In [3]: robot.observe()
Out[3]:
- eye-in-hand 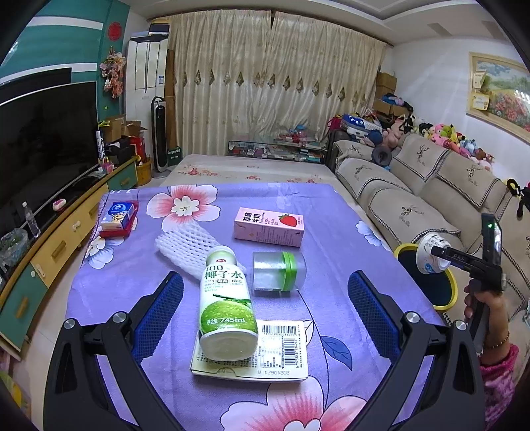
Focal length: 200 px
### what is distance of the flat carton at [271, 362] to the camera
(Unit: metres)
0.17 meters or so.

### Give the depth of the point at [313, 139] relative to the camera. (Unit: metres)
Estimated at 2.68 meters.

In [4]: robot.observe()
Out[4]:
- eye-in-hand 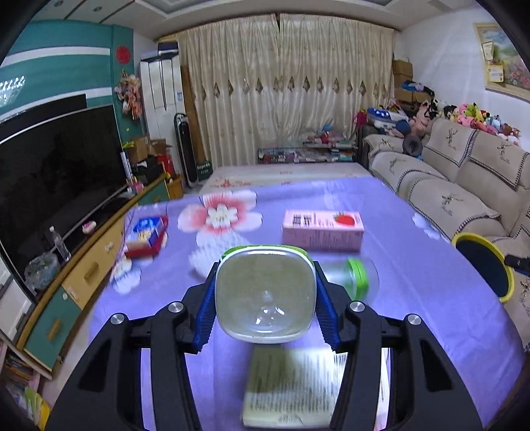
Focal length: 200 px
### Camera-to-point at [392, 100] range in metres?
Looks like 2.00 meters.

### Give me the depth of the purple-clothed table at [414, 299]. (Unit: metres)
About 0.19 meters from the camera.

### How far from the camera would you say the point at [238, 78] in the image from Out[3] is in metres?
2.28 meters, roughly.

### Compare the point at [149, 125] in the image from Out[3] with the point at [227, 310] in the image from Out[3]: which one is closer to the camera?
That would be the point at [227, 310] in the image from Out[3].

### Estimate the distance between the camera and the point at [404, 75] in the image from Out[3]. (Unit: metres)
Around 1.78 meters.

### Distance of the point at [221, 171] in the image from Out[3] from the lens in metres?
About 2.03 meters from the camera.

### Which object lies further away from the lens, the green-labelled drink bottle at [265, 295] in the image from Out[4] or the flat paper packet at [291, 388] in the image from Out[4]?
The flat paper packet lies farther out.

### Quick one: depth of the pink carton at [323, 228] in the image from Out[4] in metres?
I'd estimate 0.28 meters.

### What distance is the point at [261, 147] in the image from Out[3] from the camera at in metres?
2.56 meters, roughly.

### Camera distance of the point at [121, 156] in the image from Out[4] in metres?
Looks like 1.53 meters.

